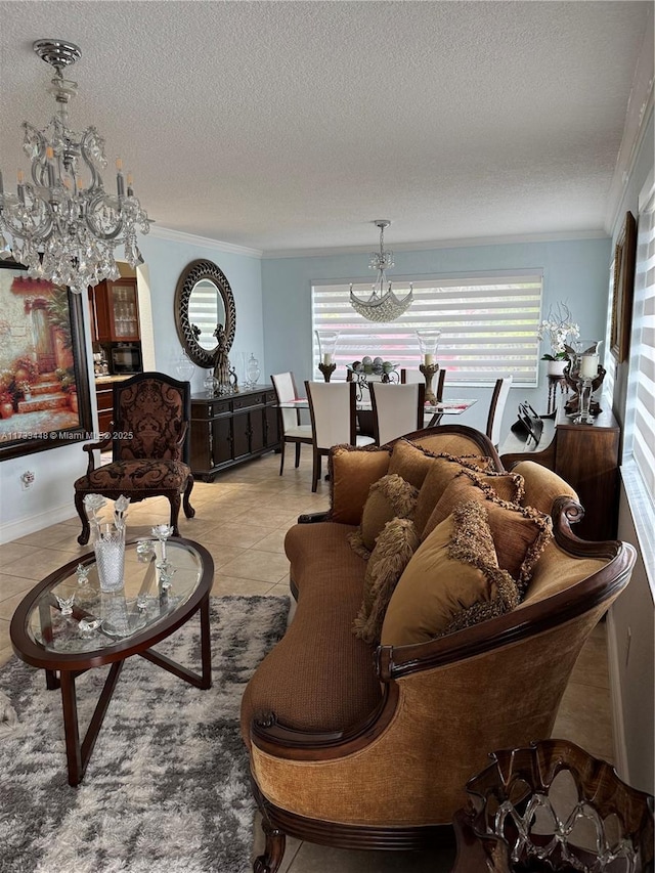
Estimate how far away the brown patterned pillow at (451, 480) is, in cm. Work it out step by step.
Endpoints: (413, 519), (523, 478)
Real size ≈ 42.1 cm
Apparent size = √((523 − 413)² + (519 − 478)²) = 117 px
Focal length ≈ 600 px
Distance = focal length × real size / apparent size = 600 × 42.1 / 117 = 215.9 cm
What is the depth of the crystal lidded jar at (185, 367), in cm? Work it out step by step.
Endpoints: (183, 349), (183, 380)
Real size ≈ 31.5 cm
Apparent size = 380 − 349 = 31 px
Distance = focal length × real size / apparent size = 600 × 31.5 / 31 = 609.7 cm
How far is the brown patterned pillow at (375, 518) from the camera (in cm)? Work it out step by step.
Endpoints: (395, 474), (364, 558)
Real size ≈ 37.1 cm
Apparent size = √((395 − 364)² + (558 − 474)²) = 90 px
Distance = focal length × real size / apparent size = 600 × 37.1 / 90 = 247.3 cm
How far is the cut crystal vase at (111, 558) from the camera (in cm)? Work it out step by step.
Endpoints: (108, 522), (108, 594)
Real size ≈ 27.4 cm
Apparent size = 594 − 522 = 72 px
Distance = focal length × real size / apparent size = 600 × 27.4 / 72 = 228.3 cm
